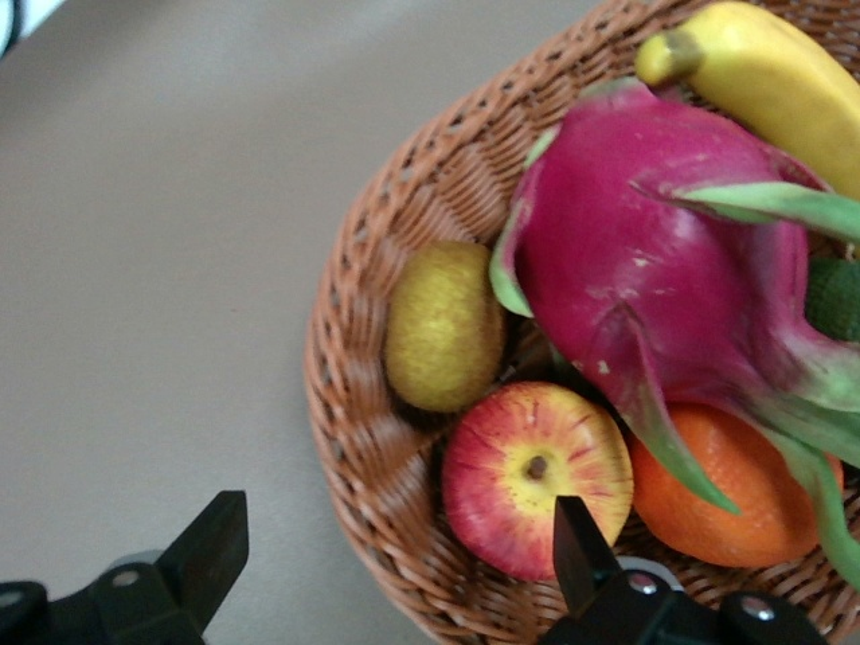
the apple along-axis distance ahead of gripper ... 1.0 in.
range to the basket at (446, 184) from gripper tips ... 5.4 in.
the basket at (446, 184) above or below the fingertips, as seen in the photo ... Above.
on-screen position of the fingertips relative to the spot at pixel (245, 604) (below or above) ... Above.
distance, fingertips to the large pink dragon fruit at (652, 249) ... 4.6 in.
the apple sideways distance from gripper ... Right: 1.8 in.
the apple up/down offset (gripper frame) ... Up: 0.7 in.
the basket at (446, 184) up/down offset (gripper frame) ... Up: 4.6 in.
